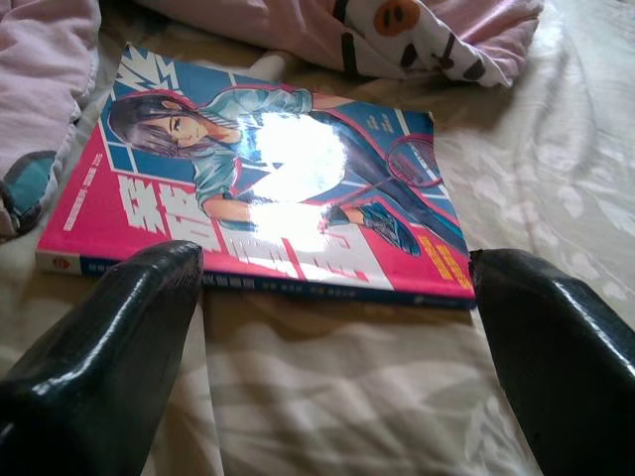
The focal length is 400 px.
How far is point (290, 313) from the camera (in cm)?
18.4
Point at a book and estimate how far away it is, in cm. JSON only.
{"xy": [308, 192], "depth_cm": 21.4}
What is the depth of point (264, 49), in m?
0.299
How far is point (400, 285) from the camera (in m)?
0.195
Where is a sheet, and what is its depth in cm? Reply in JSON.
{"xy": [322, 387], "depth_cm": 17.2}
